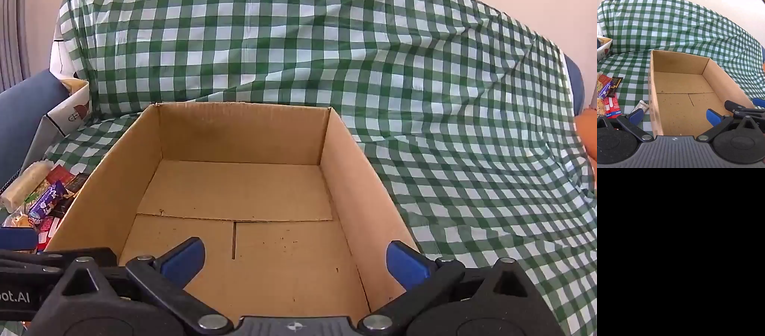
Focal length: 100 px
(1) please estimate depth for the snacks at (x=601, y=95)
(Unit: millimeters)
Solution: 222 mm
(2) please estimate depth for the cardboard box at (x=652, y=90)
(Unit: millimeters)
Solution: 190 mm
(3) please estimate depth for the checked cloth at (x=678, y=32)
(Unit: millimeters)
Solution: 542 mm
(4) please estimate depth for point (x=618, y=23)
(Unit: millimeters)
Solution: 373 mm
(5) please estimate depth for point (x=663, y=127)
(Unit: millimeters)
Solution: 240 mm
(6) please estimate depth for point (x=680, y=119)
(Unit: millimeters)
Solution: 271 mm
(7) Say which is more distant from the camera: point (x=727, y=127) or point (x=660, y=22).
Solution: point (x=660, y=22)
